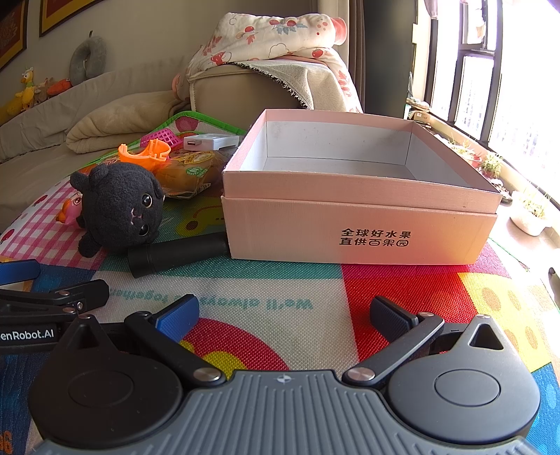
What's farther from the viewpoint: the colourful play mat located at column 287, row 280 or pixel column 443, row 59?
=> pixel column 443, row 59
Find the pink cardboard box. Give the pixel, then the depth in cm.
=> column 361, row 224, 15.8 cm
